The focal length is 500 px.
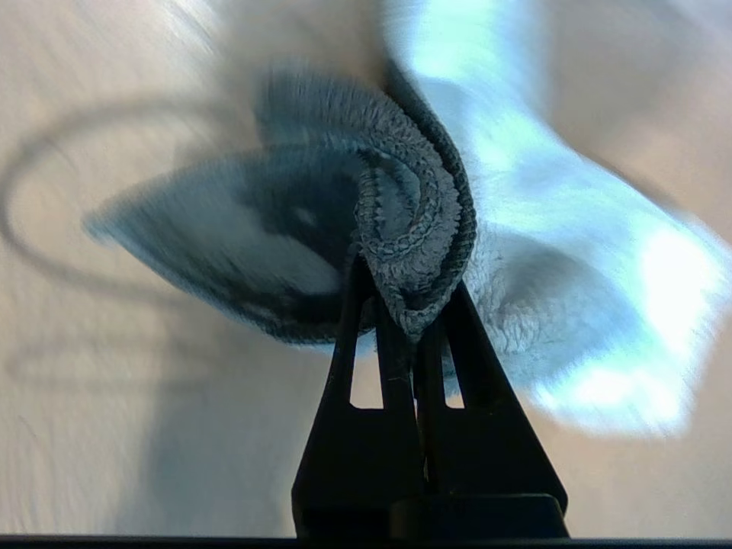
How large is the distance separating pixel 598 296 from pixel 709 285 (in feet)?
0.17

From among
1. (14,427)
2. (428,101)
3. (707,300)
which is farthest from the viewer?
(14,427)

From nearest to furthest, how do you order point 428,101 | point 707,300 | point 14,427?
1. point 428,101
2. point 707,300
3. point 14,427

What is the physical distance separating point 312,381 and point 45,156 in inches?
5.56

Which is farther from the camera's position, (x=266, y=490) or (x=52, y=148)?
(x=266, y=490)

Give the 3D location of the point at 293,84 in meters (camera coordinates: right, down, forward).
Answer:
(-0.024, -0.063, 0.164)

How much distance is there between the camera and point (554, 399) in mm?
223

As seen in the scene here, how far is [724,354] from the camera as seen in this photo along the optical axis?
0.708 feet

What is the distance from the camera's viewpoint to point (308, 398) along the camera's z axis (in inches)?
9.37

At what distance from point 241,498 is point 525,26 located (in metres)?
0.27

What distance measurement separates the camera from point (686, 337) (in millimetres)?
211

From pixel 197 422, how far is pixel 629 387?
205mm

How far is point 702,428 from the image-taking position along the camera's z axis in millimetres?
240

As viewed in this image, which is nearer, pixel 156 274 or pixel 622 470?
pixel 156 274

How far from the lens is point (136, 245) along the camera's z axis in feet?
0.64

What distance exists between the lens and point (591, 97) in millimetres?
164

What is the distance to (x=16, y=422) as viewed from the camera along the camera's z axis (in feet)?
0.82

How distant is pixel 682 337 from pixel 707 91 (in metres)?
0.10

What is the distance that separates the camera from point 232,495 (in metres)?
0.28

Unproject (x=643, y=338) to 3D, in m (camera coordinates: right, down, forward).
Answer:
(0.114, 0.026, 0.205)

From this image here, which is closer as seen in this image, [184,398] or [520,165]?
[520,165]

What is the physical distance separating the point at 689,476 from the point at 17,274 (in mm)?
337

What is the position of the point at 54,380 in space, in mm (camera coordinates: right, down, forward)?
(-149, 51, 234)
